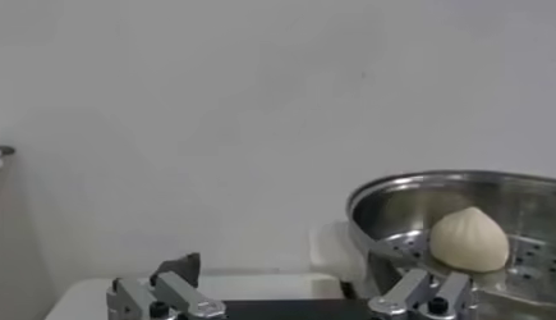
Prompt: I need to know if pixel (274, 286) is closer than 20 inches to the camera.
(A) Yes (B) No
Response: (B) No

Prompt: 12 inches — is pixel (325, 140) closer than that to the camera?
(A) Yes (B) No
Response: (B) No

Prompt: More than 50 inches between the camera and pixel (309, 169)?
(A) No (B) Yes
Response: (A) No

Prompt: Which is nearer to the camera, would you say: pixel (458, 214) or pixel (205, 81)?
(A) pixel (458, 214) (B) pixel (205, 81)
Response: (A) pixel (458, 214)

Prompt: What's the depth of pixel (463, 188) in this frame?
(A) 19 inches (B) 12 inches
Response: (A) 19 inches

